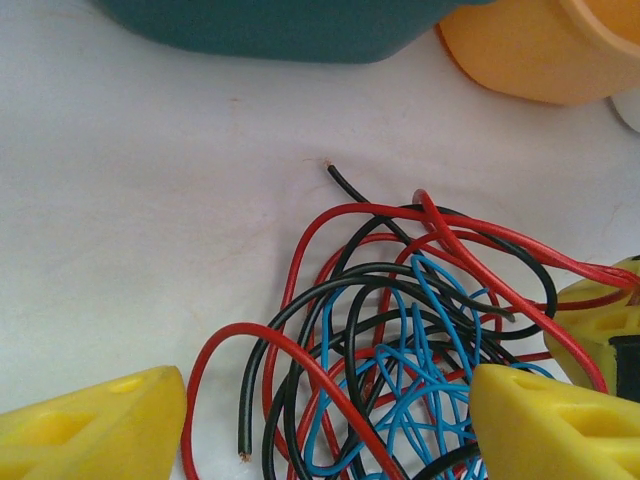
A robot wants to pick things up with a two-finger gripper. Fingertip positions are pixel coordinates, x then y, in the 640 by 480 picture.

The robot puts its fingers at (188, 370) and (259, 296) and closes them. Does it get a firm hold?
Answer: Yes

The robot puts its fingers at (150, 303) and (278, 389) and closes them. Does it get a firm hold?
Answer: No

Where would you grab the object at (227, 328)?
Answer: [[198, 318], [256, 350]]

